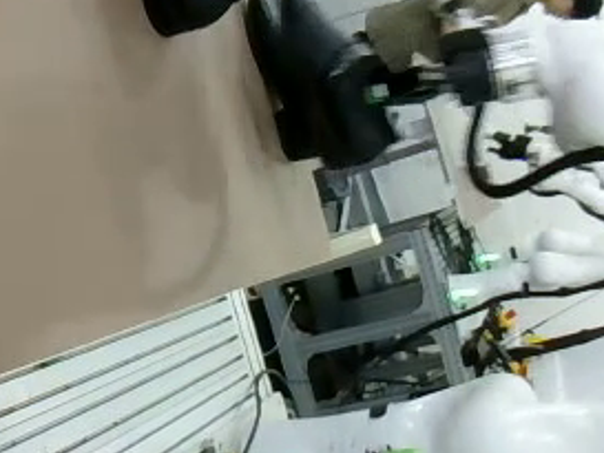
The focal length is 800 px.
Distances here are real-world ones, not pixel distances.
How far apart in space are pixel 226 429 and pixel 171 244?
0.374 m

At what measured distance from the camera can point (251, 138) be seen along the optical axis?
1.040 meters

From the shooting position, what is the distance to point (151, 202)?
0.769 metres

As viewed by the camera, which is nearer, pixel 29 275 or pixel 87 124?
pixel 29 275

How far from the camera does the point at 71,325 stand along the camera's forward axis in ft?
1.986

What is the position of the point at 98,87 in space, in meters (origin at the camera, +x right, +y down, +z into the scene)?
(-0.188, -0.132, 0.731)

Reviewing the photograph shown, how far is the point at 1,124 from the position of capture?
23.05 inches

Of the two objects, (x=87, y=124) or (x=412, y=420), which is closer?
(x=87, y=124)

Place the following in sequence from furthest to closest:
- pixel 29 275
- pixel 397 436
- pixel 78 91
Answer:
pixel 397 436 > pixel 78 91 > pixel 29 275

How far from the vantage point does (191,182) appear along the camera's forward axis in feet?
2.800

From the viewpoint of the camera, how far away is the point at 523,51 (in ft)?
3.122

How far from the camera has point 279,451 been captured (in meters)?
1.053

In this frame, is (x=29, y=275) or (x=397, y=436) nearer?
(x=29, y=275)

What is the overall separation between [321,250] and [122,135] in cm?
50.0

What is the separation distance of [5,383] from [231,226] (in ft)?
1.065

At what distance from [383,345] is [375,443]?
6.513ft

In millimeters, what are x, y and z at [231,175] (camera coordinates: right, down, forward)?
(-83, -61, 954)

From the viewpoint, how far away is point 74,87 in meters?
0.694

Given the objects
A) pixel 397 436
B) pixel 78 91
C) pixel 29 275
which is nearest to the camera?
pixel 29 275

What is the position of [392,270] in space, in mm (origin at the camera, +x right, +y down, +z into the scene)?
(354, 167, 3101)

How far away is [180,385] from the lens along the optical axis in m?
0.984

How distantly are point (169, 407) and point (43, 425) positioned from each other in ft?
0.759

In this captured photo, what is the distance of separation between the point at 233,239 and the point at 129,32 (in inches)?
10.39
